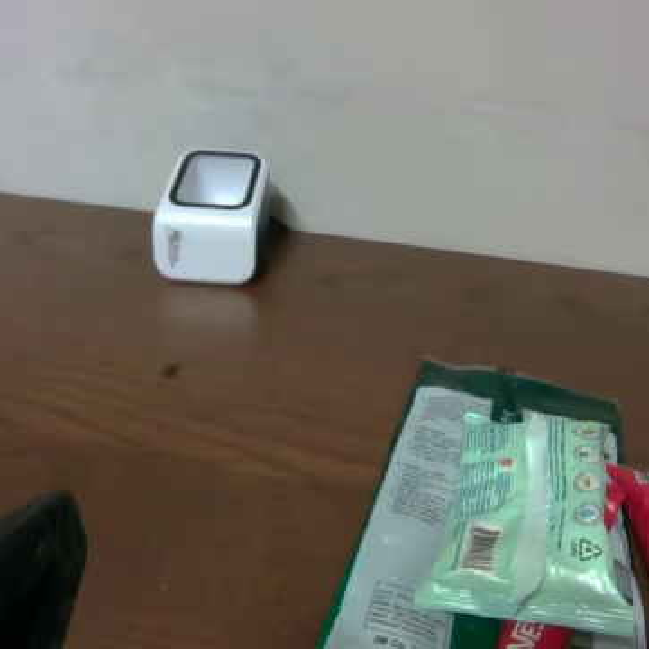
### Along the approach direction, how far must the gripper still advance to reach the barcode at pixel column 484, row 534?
about 13.0 centimeters

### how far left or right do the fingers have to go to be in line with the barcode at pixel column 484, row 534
5.2 centimeters right

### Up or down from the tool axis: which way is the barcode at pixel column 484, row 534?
down

